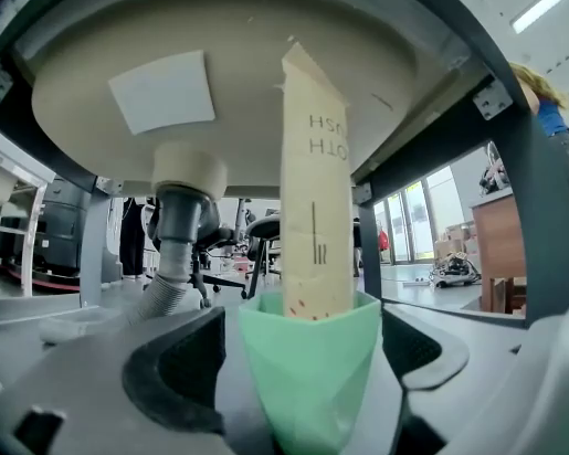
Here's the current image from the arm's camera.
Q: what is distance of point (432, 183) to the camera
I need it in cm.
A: 320.4
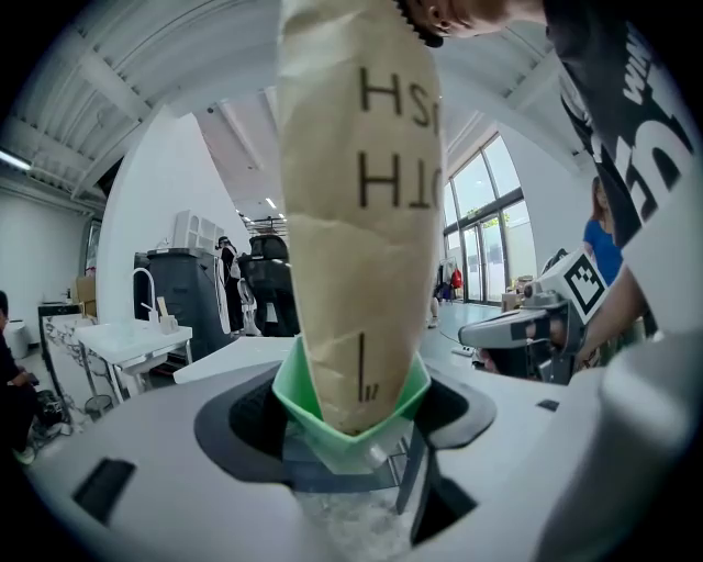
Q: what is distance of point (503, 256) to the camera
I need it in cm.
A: 328.0
